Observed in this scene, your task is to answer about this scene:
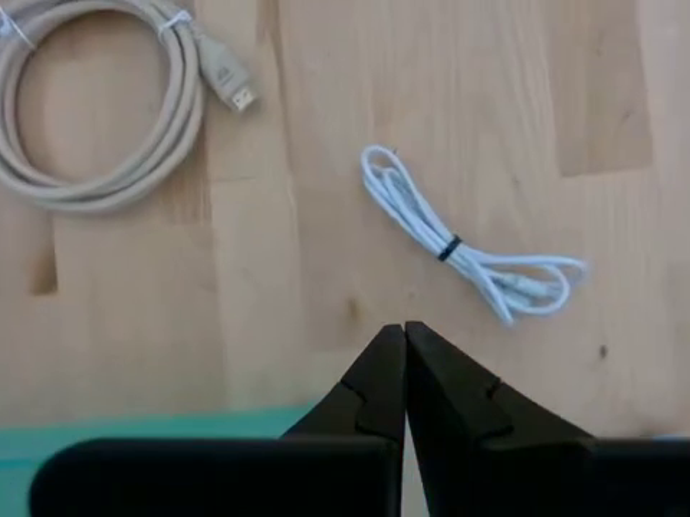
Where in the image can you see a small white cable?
(459, 256)

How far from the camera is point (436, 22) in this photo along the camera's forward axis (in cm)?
24.8

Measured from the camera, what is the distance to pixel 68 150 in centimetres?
26.6

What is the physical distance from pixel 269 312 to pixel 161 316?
62mm

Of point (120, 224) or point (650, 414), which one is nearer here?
point (650, 414)

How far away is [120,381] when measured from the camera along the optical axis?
0.263 m

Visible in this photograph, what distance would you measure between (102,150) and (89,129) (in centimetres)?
1.4

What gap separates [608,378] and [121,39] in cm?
32.3

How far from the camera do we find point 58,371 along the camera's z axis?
0.267m

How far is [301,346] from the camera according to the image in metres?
0.252

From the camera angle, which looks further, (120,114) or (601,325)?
(120,114)

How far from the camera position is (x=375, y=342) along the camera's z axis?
0.302 ft

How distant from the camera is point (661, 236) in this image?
234 millimetres

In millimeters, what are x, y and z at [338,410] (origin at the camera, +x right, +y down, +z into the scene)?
(-1, 21, 64)

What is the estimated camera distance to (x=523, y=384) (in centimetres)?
23.9

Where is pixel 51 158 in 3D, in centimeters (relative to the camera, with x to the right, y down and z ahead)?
(-16.7, -5.7, 26.7)

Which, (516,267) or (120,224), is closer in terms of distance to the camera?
(516,267)

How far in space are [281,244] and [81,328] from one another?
12.5cm
